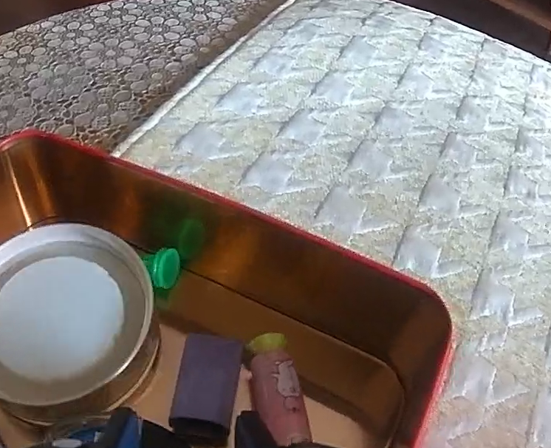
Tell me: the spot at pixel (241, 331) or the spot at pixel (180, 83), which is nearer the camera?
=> The spot at pixel (241, 331), it seems.
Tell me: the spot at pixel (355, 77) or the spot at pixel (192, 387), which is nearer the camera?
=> The spot at pixel (192, 387), it seems.
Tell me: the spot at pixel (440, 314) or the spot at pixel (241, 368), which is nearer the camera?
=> The spot at pixel (440, 314), it seems.
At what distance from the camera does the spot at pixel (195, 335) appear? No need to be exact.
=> That's 20 centimeters.
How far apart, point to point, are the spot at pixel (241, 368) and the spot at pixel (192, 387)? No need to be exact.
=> About 2 centimeters.
